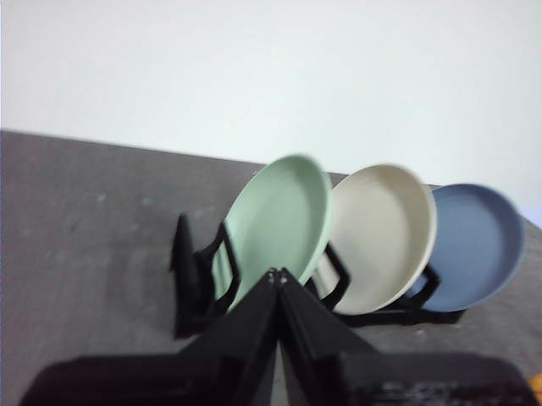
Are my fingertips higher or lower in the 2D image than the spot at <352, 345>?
higher
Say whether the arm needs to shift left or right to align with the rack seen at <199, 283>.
left
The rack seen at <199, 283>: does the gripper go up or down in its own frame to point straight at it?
down
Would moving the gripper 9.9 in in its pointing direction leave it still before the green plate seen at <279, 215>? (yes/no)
yes
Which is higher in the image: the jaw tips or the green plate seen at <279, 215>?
the green plate seen at <279, 215>
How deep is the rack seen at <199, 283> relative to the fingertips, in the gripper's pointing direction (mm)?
roughly 287 mm
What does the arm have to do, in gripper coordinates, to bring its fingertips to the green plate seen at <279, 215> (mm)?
2 mm to the right, 109 mm down, 335 mm forward
